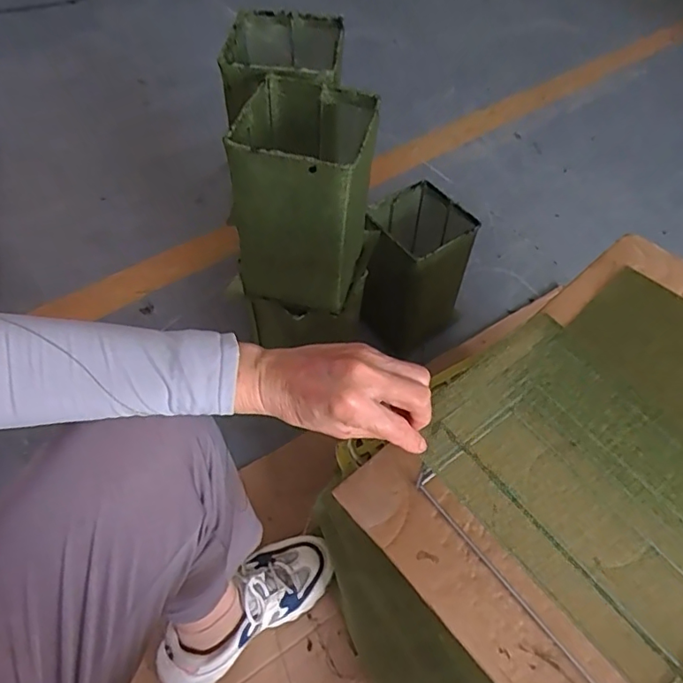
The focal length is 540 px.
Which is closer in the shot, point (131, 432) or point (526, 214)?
point (131, 432)

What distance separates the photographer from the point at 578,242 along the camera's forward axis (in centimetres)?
120.2

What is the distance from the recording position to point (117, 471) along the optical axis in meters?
0.36

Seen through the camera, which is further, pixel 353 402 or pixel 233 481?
pixel 233 481

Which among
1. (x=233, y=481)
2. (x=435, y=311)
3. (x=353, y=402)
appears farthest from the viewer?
(x=435, y=311)

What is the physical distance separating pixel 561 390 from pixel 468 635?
8.55 inches

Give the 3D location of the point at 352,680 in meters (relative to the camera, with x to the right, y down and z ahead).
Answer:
(0.015, 0.444, 0.704)

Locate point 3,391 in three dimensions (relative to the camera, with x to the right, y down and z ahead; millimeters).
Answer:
(-222, 33, 353)

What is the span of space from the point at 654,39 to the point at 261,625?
6.593 ft

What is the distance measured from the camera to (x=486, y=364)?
41.3 cm

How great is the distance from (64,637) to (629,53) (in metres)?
2.05

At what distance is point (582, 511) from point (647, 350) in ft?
1.06

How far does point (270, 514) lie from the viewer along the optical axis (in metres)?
0.83

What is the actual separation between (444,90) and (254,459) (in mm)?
1244

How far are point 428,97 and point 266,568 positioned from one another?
4.498 feet

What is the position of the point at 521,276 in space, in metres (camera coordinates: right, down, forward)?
(0.394, -0.143, 1.167)

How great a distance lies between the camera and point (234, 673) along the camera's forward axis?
699mm

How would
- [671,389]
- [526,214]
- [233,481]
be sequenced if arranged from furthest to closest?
[526,214] > [671,389] > [233,481]

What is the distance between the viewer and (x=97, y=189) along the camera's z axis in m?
1.22

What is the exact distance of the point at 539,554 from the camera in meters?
0.48

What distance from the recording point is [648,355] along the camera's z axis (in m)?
0.59

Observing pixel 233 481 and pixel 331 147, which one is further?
pixel 331 147

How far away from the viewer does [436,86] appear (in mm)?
1569
